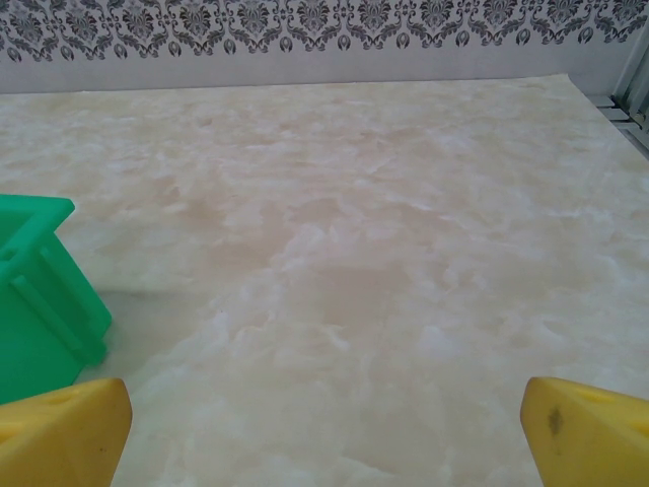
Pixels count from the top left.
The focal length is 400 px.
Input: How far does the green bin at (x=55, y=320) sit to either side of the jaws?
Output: Left 0.11 m
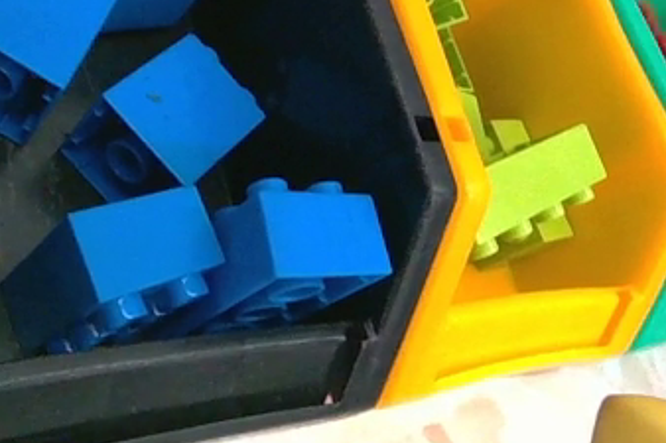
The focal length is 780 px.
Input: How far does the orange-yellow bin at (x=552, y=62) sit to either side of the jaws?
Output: Right 0.10 m
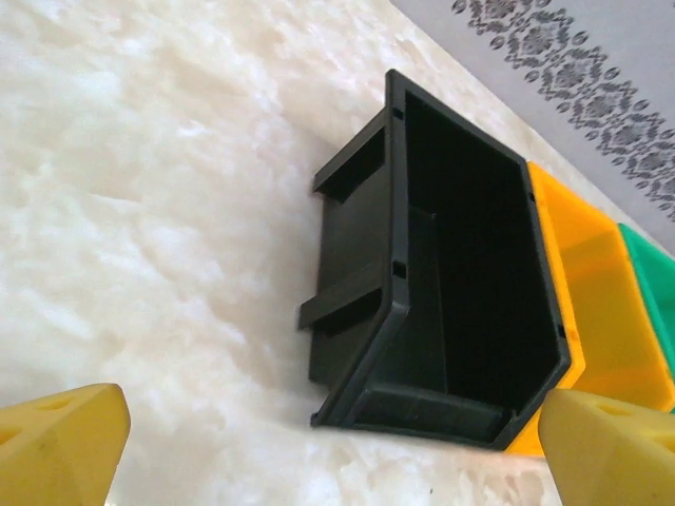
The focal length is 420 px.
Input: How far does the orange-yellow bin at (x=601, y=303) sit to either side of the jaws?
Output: Right 0.21 m
